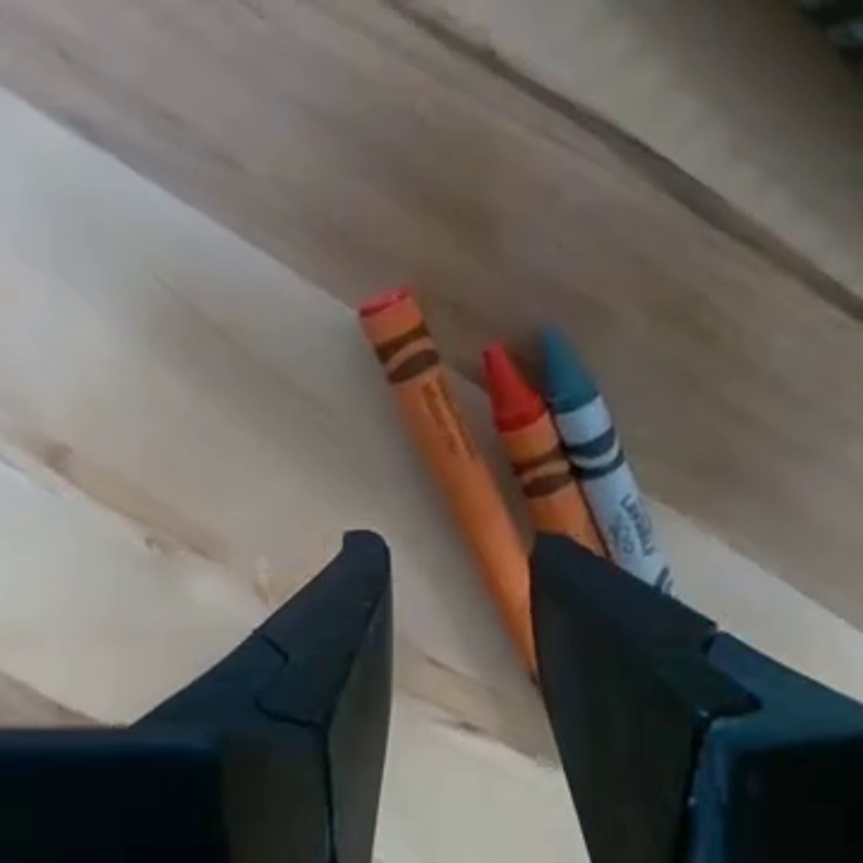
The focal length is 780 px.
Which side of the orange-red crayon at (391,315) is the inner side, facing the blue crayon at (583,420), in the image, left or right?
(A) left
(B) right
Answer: B
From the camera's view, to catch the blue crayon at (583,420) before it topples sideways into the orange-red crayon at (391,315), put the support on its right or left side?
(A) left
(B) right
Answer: A
